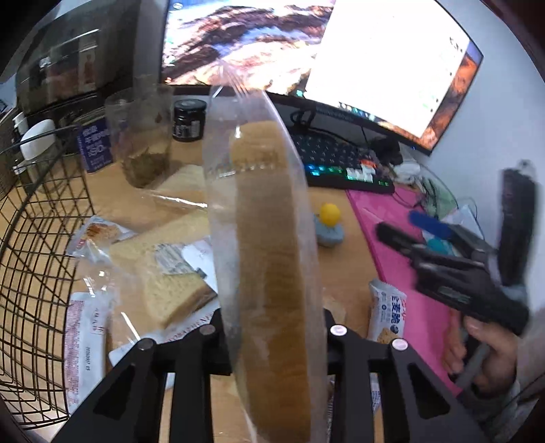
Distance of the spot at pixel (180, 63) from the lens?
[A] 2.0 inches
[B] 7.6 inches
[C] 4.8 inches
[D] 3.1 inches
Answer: [B]
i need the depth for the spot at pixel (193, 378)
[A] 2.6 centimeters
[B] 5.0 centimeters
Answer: [B]
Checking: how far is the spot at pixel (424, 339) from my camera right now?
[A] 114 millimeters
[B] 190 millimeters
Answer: [B]
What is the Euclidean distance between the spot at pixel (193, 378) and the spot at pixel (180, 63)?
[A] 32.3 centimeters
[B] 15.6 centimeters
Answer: [A]
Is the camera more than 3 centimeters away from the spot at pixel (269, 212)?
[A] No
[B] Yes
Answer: [B]
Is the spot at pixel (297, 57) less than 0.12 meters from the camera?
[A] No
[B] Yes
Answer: [A]
